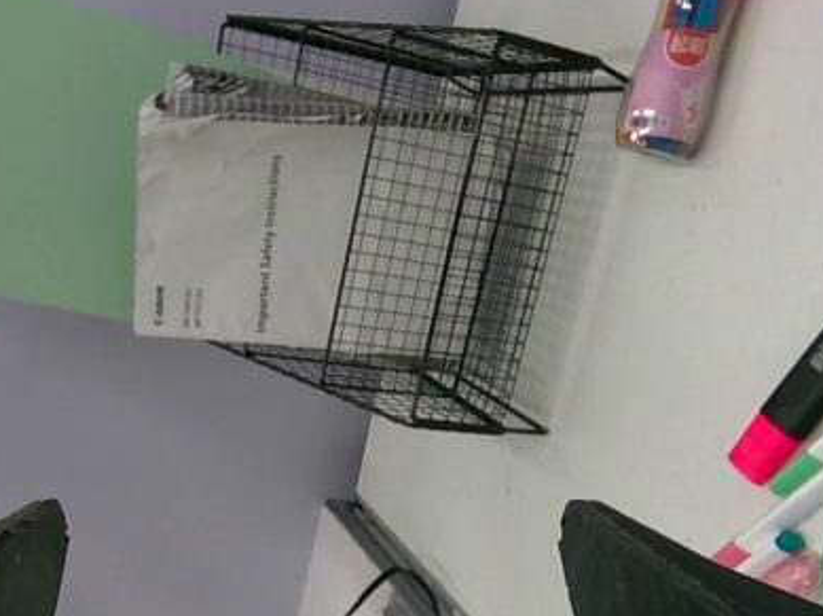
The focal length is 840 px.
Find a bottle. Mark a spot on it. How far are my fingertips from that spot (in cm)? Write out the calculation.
Where the fingertips would meet: pixel (310, 518), depth ~ 14.9 cm
Bottle: pixel (665, 104), depth ~ 47.1 cm
Forward = object depth - fingertip depth = 47.1 - 14.9 = 32.2 cm
Right of the fingertips ~ 19.8 cm
Down from the fingertips ~ -18.4 cm
Total distance = sqrt(forward**2 + right**2 + down**2) = sqrt(32.2**2 + 19.8**2 + (-18.4)**2) = 42.0 cm
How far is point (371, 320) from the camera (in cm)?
62.6
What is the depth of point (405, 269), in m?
0.616
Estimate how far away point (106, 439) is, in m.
0.850
